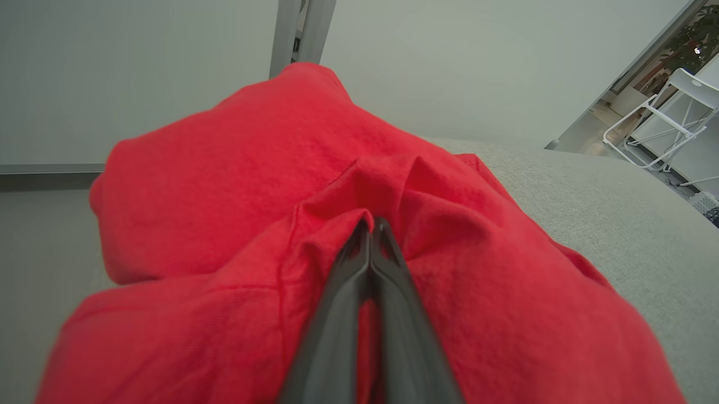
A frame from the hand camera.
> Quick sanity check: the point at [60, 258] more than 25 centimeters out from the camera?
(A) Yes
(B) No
A
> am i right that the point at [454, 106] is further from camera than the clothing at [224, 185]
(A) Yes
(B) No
A
